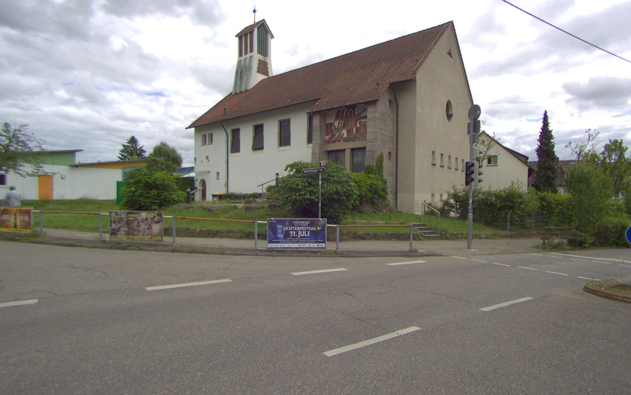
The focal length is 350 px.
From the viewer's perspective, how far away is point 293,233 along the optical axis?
1102 cm

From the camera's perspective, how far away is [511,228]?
1913 cm

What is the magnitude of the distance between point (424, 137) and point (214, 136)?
21159 millimetres

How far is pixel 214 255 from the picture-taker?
377 inches

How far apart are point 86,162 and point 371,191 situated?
98.4 ft

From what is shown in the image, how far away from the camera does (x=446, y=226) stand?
54.0ft

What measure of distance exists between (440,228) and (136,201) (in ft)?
46.5

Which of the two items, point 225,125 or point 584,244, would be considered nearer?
point 584,244

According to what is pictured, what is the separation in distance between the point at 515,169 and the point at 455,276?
44.7 metres

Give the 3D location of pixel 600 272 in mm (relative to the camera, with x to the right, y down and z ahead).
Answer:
(7165, 1813, 8969)

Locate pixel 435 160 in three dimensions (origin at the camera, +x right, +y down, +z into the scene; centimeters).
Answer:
(858, -255, 2544)

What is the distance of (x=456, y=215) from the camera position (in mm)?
20703

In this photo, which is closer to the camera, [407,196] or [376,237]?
[376,237]

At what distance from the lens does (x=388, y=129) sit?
23043mm

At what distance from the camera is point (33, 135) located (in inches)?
989

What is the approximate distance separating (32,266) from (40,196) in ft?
84.7

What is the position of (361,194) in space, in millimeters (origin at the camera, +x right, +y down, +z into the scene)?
(2335, -117, 18010)

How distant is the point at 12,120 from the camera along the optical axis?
24115 millimetres

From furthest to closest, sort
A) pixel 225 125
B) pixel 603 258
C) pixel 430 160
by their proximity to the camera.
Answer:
pixel 225 125 > pixel 430 160 > pixel 603 258

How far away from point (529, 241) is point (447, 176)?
12.7 meters

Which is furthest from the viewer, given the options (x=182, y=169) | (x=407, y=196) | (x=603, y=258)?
(x=182, y=169)

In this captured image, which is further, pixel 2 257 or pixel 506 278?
pixel 2 257

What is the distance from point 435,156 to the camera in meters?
25.4
